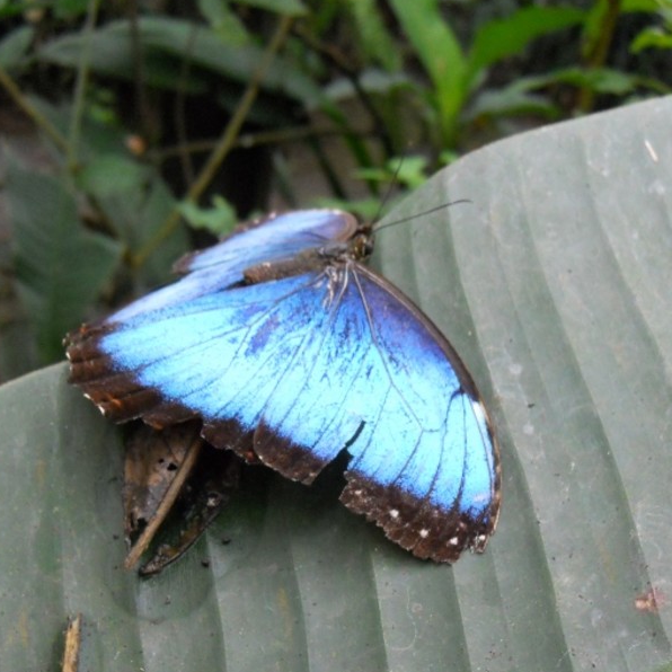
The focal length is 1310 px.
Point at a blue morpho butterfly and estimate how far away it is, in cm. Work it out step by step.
Position in the image: (306, 377)
Edge pixels: (148, 295), (496, 474)
Size in the image = sqrt((496 - 148)^2 + (474 - 295)^2) = 391 px
True size: about 9.6 cm
Distance from the camera = focal length * true size / size in the image = 1310 * 9.6 / 391 = 32.2 cm
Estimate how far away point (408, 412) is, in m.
0.32
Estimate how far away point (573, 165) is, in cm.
36.0
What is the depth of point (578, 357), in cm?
33.1
